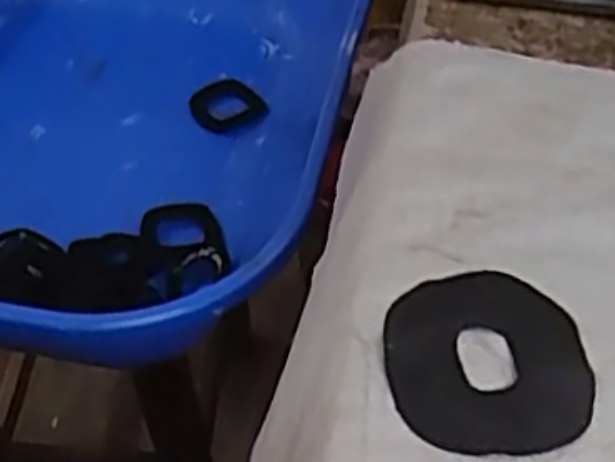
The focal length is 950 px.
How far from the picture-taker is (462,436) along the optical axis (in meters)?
0.351

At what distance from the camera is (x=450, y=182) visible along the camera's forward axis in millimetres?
441

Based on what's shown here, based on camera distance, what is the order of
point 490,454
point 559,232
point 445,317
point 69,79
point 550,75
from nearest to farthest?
point 490,454
point 445,317
point 559,232
point 550,75
point 69,79

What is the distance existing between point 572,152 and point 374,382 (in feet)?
0.556

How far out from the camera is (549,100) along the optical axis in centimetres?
48.7

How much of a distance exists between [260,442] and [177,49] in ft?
1.982

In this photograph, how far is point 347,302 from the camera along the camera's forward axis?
0.394 metres

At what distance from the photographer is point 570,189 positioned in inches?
17.52

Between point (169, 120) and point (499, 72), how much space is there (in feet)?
1.363

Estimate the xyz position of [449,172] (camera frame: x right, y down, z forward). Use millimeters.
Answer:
(66, -27, 446)

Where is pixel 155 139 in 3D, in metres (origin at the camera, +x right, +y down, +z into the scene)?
(-0.136, -0.082, 0.838)

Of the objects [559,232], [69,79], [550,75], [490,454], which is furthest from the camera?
[69,79]

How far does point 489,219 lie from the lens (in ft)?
1.399

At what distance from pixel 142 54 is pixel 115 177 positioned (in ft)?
0.537

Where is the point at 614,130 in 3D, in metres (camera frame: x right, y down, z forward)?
(0.149, -0.049, 0.474)

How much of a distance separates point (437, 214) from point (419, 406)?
0.100 metres

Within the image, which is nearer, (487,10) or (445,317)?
(445,317)

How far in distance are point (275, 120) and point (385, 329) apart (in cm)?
49.2

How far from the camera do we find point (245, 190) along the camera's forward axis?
796mm

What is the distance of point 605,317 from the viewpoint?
393 millimetres

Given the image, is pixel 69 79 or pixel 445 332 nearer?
pixel 445 332

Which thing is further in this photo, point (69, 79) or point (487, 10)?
point (69, 79)

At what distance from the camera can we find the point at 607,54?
525 millimetres
